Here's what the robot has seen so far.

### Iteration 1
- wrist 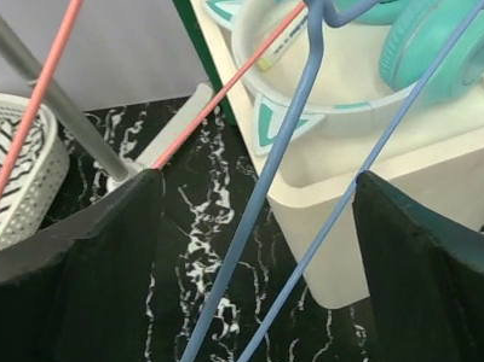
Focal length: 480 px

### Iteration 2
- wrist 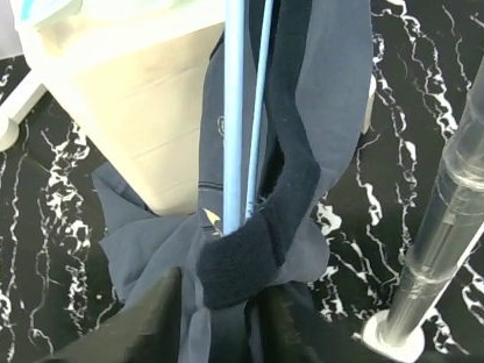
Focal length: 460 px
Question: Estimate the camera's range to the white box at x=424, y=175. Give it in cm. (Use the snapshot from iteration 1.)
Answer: The image puts the white box at x=424, y=175 at a depth of 31.6 cm.

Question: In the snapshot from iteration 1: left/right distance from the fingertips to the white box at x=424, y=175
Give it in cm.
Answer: The side offset from the fingertips to the white box at x=424, y=175 works out to 11.3 cm right.

